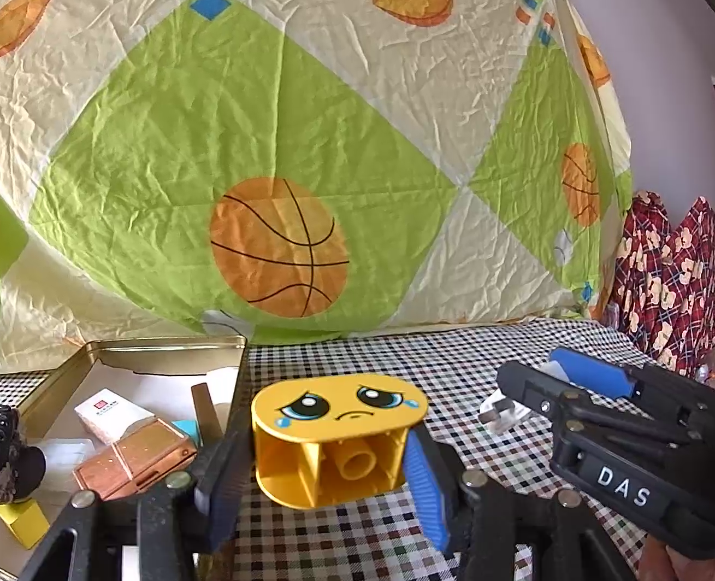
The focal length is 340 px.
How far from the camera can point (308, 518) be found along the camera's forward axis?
17.2 cm

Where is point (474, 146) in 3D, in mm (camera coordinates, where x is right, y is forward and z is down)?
(165, 417, -204)

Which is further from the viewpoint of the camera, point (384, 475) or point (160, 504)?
point (384, 475)

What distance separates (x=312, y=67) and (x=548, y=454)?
0.455 meters

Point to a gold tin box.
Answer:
(160, 347)

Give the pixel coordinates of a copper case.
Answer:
(133, 457)

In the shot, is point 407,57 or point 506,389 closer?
point 506,389

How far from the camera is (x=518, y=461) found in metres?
0.224

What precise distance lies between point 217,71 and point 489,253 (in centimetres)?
42.5

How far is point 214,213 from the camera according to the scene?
0.323 m

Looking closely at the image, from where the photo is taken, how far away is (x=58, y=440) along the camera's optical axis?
6.20 inches

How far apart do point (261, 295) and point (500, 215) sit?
1.161 feet

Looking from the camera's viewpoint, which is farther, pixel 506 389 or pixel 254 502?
pixel 254 502

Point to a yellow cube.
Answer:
(21, 520)

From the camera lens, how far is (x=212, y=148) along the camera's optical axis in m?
0.304

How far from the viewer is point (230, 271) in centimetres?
34.0

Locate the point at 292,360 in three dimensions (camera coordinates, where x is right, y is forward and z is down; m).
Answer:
(-0.077, 0.383, 0.082)

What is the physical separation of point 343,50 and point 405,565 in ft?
1.580

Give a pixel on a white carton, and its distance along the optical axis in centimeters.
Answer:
(108,413), 20.2 centimeters

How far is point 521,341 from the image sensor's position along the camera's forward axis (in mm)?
456

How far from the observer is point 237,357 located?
0.325 metres
